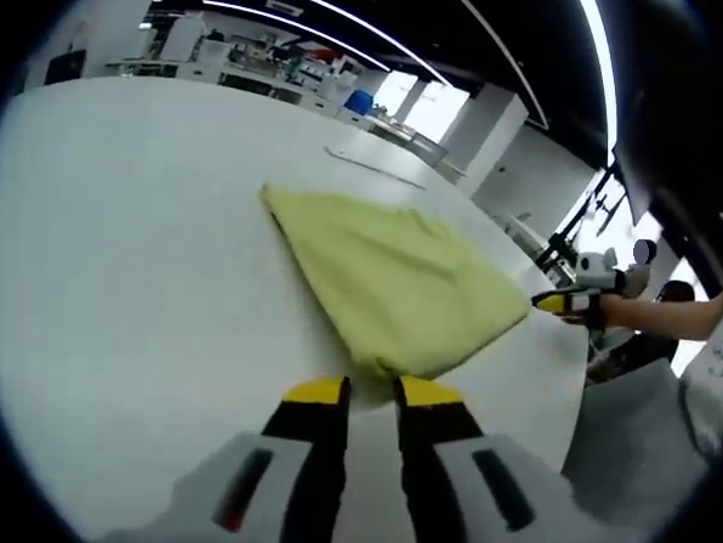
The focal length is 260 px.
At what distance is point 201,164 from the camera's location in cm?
21.9

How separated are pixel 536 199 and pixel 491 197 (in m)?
0.995

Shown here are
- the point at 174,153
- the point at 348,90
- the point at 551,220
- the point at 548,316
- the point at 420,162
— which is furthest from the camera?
the point at 551,220

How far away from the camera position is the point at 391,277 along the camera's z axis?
0.699ft

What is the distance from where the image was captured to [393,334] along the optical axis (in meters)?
0.164

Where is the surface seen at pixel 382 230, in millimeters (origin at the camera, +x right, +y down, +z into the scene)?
(23, -45, 274)

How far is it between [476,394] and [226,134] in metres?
0.448

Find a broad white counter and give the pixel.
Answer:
(126, 228)

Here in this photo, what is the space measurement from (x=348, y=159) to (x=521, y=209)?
197.79 inches

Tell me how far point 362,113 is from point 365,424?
2.879 meters

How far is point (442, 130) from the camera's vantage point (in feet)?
15.942

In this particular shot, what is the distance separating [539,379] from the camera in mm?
225

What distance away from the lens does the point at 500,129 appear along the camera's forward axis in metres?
3.491

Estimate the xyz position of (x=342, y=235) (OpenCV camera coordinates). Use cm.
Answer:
(-1.7, -3.3, 22.8)

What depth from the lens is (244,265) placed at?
0.157 metres

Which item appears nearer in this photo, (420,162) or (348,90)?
(420,162)

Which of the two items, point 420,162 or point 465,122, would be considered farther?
point 465,122

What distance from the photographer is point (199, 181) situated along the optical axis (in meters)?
0.196

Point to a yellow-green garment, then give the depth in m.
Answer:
(394,282), 0.210 m
